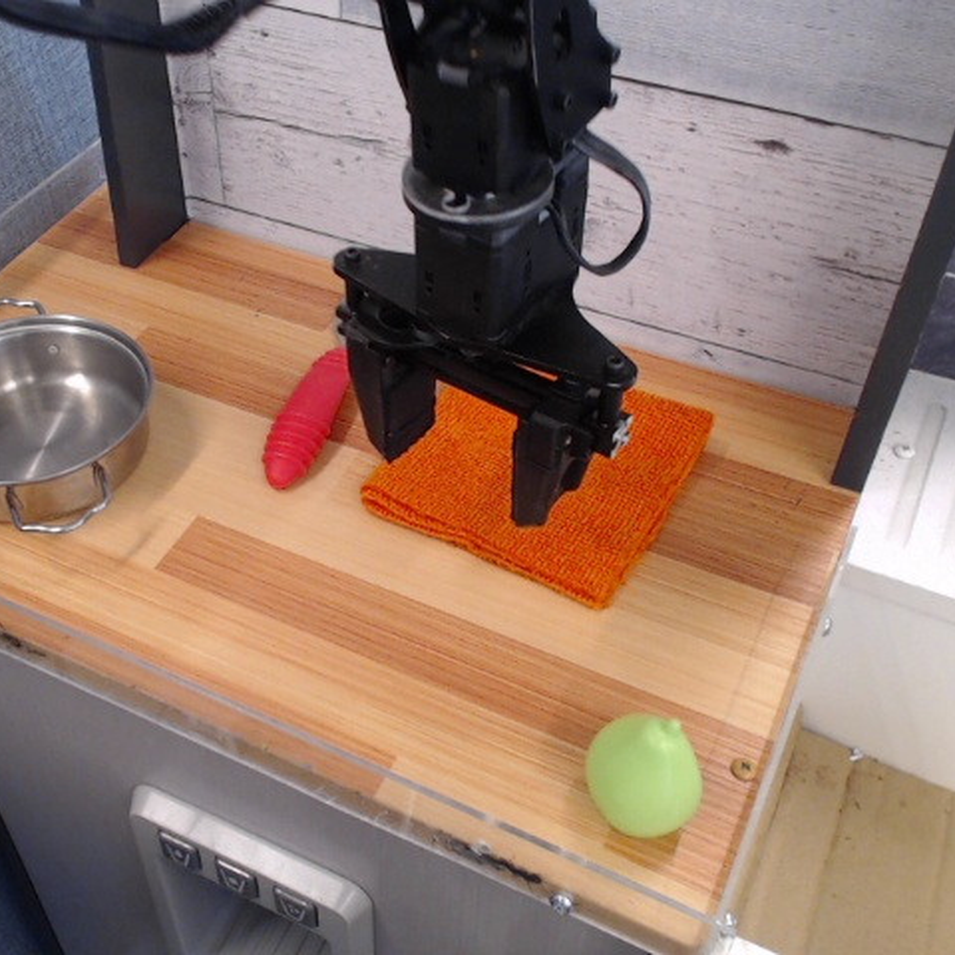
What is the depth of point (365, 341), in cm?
36.9
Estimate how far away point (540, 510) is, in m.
0.362
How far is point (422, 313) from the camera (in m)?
0.348
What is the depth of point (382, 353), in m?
0.371
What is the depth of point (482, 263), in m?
0.321
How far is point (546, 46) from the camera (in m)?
0.275
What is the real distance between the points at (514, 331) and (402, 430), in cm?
7.1
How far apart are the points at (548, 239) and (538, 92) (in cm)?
5.7
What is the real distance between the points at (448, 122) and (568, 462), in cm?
10.3
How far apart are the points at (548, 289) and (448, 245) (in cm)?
3.9
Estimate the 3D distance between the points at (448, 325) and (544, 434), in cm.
4.1
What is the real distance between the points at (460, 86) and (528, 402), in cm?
9.7
